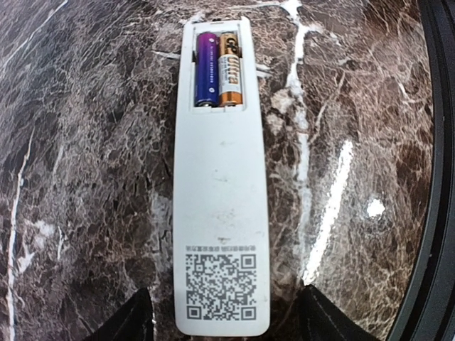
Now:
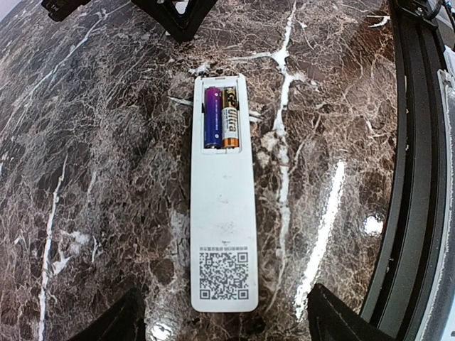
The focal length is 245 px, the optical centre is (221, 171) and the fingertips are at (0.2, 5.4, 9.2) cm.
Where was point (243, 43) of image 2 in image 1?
out of view
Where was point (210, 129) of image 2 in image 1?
[202, 82]
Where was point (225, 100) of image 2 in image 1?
[223, 47]
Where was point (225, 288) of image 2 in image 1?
[223, 304]
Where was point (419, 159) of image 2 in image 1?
out of view
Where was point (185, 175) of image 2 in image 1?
[170, 145]
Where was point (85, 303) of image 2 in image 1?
[53, 309]
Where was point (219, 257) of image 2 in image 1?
[214, 261]
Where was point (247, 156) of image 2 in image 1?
[253, 115]
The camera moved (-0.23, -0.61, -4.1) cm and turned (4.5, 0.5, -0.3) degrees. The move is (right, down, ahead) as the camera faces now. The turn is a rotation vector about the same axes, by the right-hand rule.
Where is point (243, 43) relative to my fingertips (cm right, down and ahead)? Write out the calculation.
Match in image 1: out of view, so can't triangulate
Depth by eye ≈ 19.7 cm
Right of the camera ≈ 2.0 cm
Down from the camera ≈ -11.4 cm
From the fingertips = (right, down, depth) - fingertips = (2.0, -11.4, 19.7) - (0.2, 5.4, 9.2) = (1.8, -16.8, 10.5) cm
Between the fingers? no
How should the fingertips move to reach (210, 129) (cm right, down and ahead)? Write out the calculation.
Match in image 1: (202, 82)
Lens distortion: too large to triangulate
Depth by eye ≈ 14.7 cm
Right of the camera = (x - centre x) × depth / focal length = (210 - 221) × 14.7 / 245 = -0.7 cm
Down from the camera = (y - centre y) × depth / focal length = (129 - 171) × 14.7 / 245 = -2.5 cm
From the fingertips = (right, down, depth) - fingertips = (-0.7, -2.5, 14.7) - (0.2, 5.4, 9.2) = (-0.9, -7.9, 5.5) cm
Between the fingers? no
